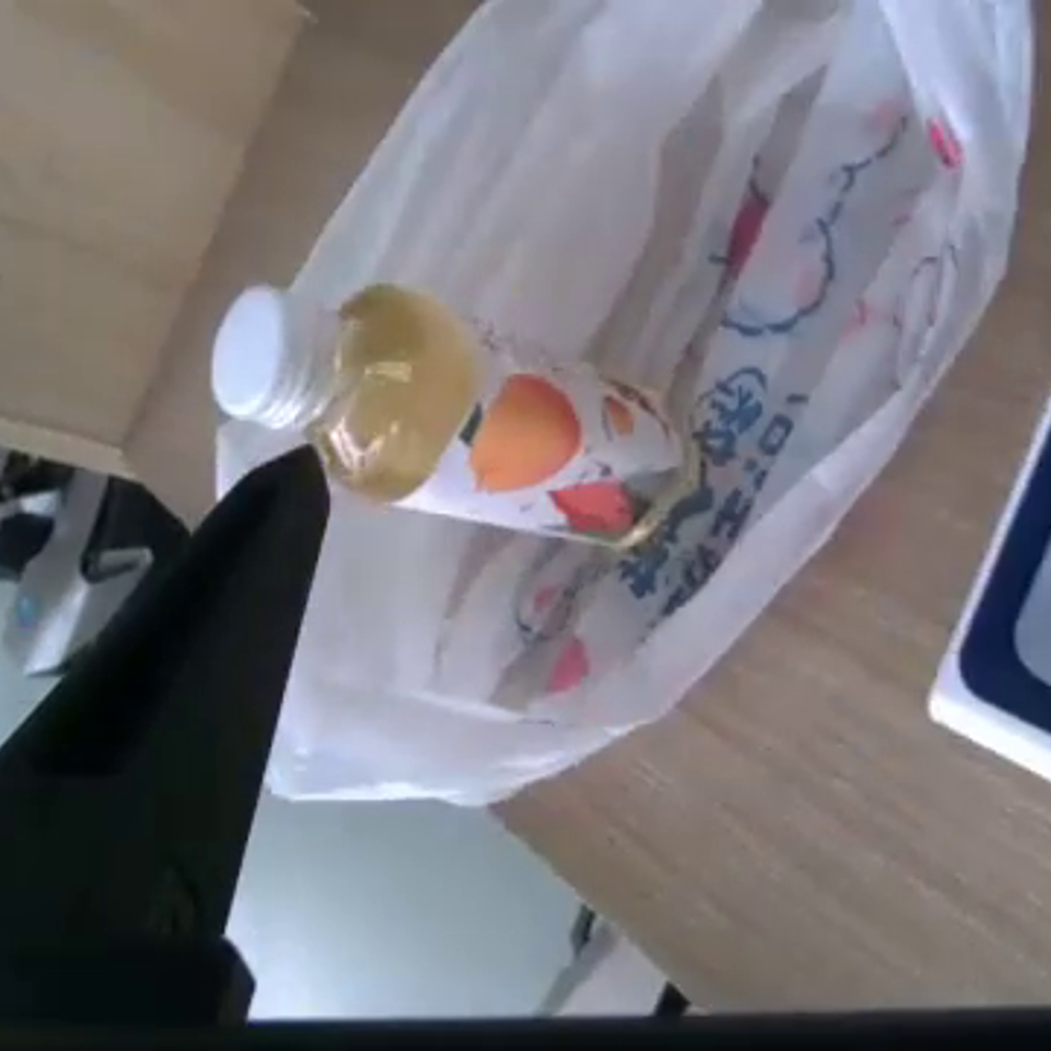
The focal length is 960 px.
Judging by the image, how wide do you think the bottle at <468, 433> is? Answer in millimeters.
Maybe 61 mm.
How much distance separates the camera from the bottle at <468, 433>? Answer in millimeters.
I'd estimate 294 mm.
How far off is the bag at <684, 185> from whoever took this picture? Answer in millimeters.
The bag at <684, 185> sits about 406 mm away.
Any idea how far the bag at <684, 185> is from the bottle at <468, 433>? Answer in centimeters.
Estimated: 18 cm.
